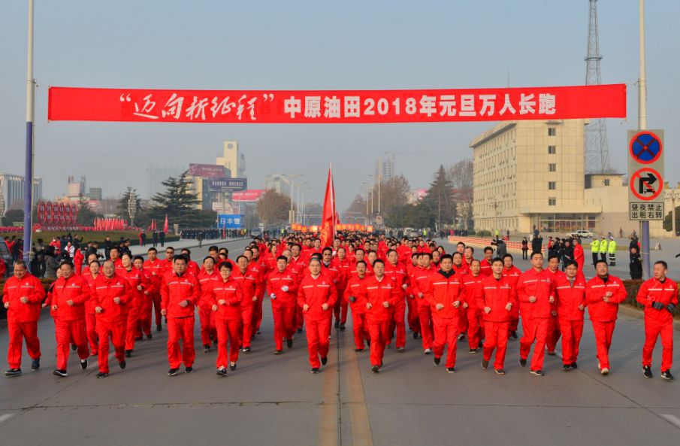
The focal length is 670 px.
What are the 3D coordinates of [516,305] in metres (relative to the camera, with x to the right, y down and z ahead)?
(2.47, 1.15, 9.38)

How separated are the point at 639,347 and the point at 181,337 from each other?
7.18 meters

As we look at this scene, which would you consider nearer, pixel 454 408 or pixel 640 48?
pixel 454 408

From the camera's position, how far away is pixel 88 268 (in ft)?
32.3

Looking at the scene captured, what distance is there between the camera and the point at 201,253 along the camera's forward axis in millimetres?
44781

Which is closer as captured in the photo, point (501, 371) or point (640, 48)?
point (501, 371)

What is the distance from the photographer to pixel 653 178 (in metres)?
14.9

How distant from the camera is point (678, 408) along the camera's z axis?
6.94m

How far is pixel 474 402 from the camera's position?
709cm

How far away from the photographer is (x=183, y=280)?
8.69m

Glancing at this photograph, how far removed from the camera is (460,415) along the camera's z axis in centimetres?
656

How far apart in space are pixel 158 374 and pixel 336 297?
2498mm

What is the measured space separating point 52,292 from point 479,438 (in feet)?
19.9

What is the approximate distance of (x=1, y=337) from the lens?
12.0m

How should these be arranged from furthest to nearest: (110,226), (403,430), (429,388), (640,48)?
(110,226), (640,48), (429,388), (403,430)

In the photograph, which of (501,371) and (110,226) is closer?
(501,371)

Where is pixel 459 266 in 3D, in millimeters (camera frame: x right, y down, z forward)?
(2074, 757, 11664)

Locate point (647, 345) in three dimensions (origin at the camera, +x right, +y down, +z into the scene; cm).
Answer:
(386, 154, 843)

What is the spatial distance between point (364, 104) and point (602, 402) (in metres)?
11.8

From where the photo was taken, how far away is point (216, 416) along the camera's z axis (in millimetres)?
6547

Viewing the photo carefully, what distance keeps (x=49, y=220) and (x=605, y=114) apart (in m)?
48.6

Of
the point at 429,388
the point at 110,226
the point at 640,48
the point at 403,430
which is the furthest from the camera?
the point at 110,226

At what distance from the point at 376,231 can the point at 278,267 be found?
5709cm
